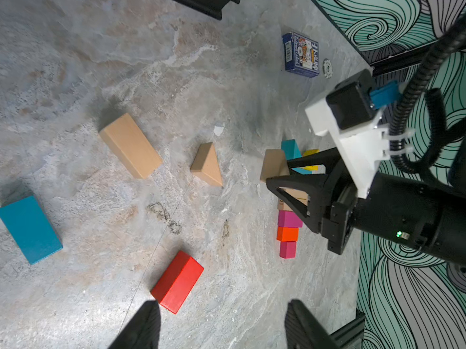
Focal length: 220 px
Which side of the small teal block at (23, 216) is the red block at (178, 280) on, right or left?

right

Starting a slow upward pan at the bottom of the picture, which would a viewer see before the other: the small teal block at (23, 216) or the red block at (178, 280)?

the red block

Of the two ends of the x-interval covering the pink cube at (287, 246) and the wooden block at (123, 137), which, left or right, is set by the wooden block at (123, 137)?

left

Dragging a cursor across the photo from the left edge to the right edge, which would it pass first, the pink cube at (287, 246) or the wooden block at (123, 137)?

the wooden block

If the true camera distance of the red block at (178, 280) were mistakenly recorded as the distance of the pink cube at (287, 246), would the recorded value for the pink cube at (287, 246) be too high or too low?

too low

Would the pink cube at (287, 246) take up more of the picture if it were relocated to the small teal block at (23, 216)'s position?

yes

